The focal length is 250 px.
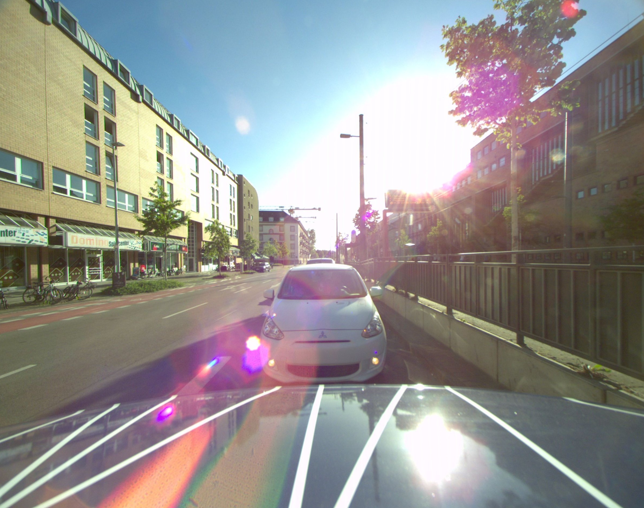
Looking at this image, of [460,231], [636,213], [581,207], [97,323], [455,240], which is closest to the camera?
[97,323]

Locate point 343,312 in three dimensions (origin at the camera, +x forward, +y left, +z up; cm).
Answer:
(335, -30, -82)

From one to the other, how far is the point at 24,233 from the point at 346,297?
1974 centimetres

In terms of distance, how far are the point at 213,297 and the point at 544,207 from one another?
3786cm

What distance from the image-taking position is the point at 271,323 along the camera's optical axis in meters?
3.13

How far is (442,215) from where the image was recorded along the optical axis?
182 feet

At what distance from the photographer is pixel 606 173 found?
77.3 feet

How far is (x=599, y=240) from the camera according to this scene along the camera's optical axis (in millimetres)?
23993

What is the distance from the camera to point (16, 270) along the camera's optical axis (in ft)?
48.0

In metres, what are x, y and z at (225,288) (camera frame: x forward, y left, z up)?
(16.60, 6.59, -2.37)

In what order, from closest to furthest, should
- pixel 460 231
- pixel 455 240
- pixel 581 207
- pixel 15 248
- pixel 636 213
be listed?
pixel 15 248 < pixel 636 213 < pixel 581 207 < pixel 455 240 < pixel 460 231

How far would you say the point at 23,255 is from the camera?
15076 millimetres

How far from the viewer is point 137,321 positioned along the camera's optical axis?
7.46 m

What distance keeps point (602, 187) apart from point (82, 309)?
4056 cm

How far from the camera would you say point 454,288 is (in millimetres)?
3662

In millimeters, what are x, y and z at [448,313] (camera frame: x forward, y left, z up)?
(3852, -2001, -948)

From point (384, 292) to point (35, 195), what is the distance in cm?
2125

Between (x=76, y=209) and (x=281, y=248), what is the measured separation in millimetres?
54434

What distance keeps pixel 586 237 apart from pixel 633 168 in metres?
6.81

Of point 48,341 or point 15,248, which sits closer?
point 48,341

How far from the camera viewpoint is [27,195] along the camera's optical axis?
48.0ft

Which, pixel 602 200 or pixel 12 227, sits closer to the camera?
pixel 12 227
